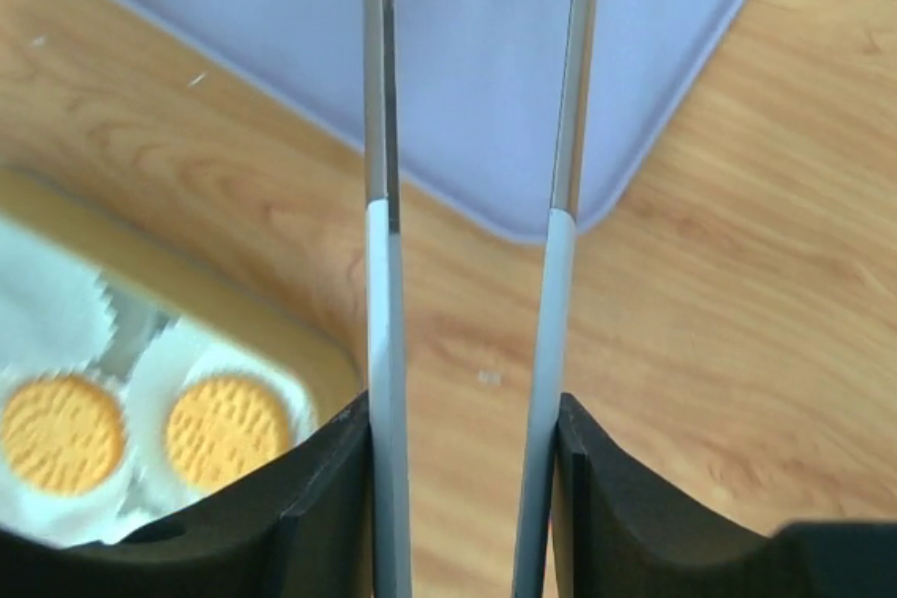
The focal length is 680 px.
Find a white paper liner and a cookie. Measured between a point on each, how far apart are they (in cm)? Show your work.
White paper liner: at (67, 519), depth ≈ 27.6 cm
Cookie: at (225, 431), depth ≈ 26.5 cm
Difference across the image ≈ 8.0 cm
Depth difference = 27.6 − 26.5 = 1.1 cm
Distance = √(difference across the image² + depth difference²) = √(8.0² + 1.1²) = 8.1 cm
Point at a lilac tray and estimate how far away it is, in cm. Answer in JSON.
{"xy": [258, 2], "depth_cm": 25.8}
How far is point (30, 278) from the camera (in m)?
0.257
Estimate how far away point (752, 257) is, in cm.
26.9
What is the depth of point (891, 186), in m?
0.265
